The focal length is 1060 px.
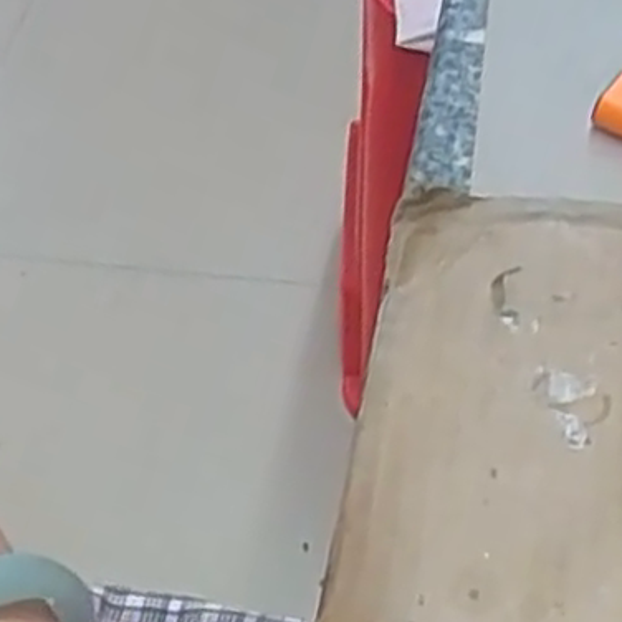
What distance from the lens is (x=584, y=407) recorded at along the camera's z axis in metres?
0.297

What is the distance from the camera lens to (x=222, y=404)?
1.350 meters

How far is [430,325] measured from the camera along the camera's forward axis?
322mm

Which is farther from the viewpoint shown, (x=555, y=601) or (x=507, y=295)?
(x=507, y=295)

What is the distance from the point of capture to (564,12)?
436 mm

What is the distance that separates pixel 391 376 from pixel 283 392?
1011 millimetres

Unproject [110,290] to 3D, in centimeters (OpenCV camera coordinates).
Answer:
(-24.7, -2.3, 137.3)

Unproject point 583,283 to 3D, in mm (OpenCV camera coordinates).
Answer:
(84, -9, 323)

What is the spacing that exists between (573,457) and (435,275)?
0.247ft

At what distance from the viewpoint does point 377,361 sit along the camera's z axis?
31.6 centimetres

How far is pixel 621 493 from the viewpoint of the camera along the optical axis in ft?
0.921

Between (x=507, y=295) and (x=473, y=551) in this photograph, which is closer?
(x=473, y=551)

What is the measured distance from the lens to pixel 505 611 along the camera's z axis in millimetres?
264

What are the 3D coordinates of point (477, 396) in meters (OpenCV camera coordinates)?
(0.048, 0.025, 0.305)

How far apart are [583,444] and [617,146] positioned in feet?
0.439

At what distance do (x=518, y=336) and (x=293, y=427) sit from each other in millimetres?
1014

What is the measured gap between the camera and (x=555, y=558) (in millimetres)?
271

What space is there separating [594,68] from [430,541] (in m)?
0.218

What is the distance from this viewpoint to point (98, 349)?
1.389m

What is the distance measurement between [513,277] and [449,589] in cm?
10.0
